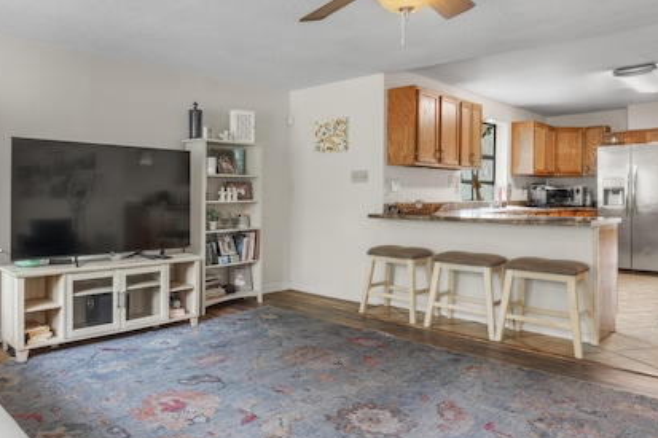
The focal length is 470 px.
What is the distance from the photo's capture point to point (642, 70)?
493 centimetres

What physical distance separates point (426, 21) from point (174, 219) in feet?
8.26

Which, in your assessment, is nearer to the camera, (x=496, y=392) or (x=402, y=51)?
(x=496, y=392)

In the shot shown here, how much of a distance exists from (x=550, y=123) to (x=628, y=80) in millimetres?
2729

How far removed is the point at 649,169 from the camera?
6.84m

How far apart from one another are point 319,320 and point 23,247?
2414 millimetres

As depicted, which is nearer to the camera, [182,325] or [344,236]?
[182,325]

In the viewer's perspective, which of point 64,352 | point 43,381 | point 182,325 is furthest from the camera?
point 182,325

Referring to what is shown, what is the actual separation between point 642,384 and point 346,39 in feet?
9.55

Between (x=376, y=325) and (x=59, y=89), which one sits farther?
(x=376, y=325)

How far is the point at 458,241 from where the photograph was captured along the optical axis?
4.37 metres

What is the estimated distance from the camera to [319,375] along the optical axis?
2911mm

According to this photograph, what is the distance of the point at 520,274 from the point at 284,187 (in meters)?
2.66

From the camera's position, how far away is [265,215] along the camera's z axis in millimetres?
5155

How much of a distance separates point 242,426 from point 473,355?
1818mm

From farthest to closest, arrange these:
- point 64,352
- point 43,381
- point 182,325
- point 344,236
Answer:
point 344,236, point 182,325, point 64,352, point 43,381

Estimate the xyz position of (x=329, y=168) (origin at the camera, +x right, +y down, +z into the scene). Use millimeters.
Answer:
(-24, -561, 5097)

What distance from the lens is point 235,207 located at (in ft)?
15.7

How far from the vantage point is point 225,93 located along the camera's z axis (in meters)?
4.67

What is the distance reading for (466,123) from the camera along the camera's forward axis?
17.9 feet

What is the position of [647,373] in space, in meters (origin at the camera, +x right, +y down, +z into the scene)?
(1.94, 0.95, 3.22)

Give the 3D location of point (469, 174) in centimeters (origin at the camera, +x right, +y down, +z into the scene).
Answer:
(181, -60, 643)

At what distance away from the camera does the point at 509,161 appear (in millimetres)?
7041
